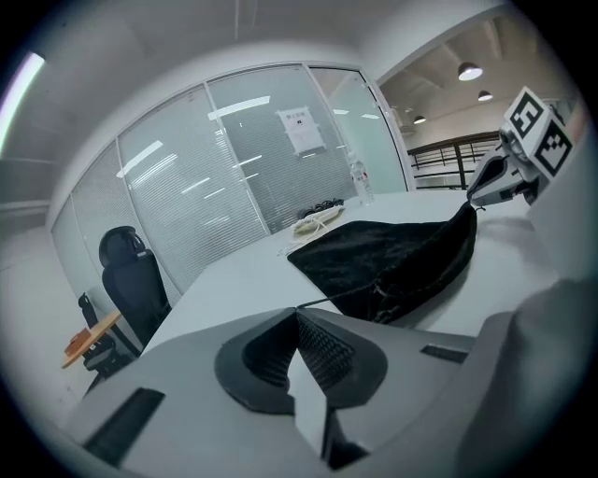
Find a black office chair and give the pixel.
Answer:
[131,272]

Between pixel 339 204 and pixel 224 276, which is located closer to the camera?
pixel 224 276

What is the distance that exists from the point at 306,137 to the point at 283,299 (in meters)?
1.46

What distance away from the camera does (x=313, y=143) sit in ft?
4.01

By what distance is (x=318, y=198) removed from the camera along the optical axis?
4.439 feet

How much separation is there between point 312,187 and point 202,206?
1.02 meters

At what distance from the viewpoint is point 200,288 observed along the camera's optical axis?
435 mm

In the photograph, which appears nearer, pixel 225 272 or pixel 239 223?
pixel 225 272

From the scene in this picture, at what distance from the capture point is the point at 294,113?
3.640 ft

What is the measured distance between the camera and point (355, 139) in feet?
5.17

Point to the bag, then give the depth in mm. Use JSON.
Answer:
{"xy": [391, 252], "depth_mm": 213}

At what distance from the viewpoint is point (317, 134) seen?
3.987 ft

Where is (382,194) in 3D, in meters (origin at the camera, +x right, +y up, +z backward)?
(0.434, 0.226, -0.636)

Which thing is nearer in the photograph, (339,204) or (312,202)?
(339,204)

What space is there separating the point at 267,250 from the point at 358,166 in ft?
1.63

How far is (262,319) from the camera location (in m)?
0.09

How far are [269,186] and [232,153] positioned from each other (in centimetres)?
44.4

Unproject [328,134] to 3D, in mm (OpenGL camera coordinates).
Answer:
(322, 1079, -1247)

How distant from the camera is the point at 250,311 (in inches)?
9.03
